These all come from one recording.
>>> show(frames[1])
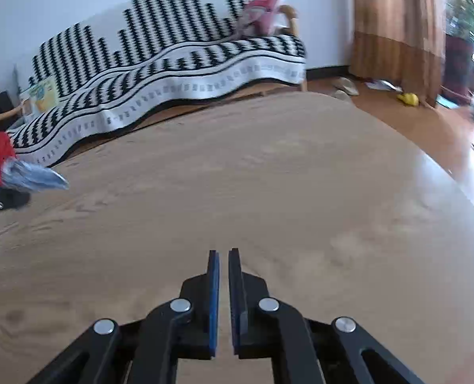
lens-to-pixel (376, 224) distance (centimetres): 20.8
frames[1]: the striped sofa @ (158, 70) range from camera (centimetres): 87.0
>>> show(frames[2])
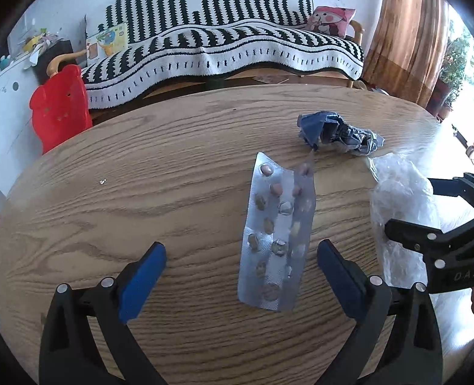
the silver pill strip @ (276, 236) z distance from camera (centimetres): 11.3
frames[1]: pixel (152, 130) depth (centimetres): 44.4
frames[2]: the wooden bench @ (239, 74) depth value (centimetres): 67.5
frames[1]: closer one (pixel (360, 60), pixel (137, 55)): pixel (137, 55)
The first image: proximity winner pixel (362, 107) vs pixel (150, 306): pixel (150, 306)
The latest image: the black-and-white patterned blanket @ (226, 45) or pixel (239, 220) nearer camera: pixel (239, 220)
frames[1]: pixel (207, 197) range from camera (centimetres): 27.6
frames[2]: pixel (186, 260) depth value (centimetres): 11.4
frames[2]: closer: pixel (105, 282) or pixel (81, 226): pixel (105, 282)
